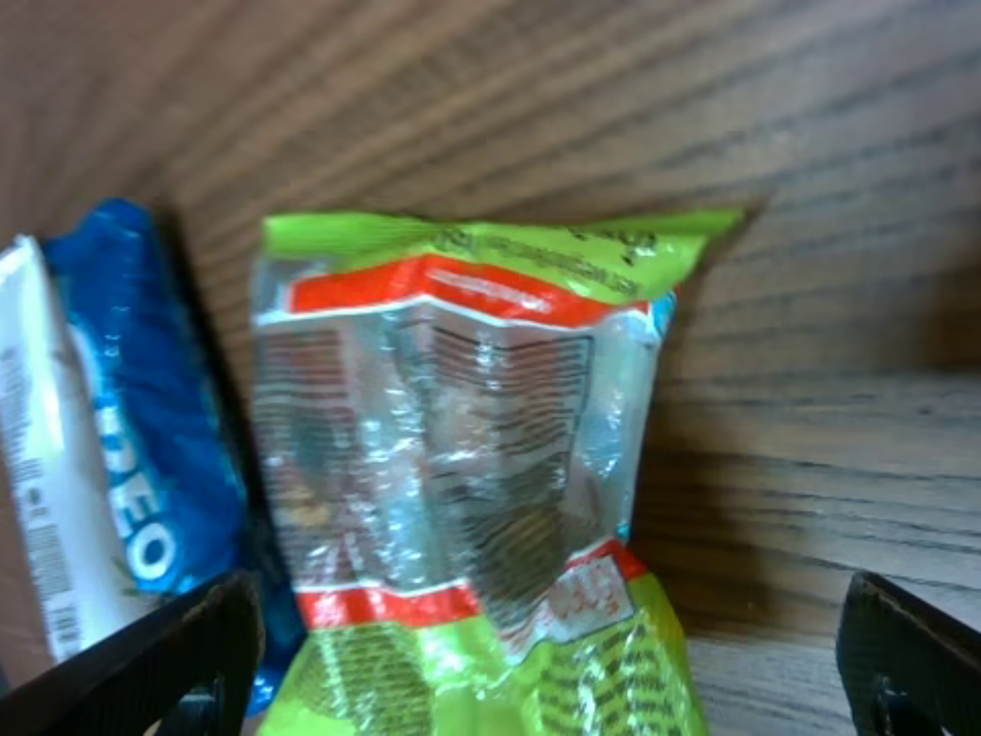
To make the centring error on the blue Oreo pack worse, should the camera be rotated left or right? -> Right
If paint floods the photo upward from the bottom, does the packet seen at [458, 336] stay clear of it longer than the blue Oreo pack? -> Yes
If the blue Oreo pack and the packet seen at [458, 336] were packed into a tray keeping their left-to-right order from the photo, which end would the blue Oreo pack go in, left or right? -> Left
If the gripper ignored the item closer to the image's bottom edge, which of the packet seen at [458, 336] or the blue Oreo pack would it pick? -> The packet
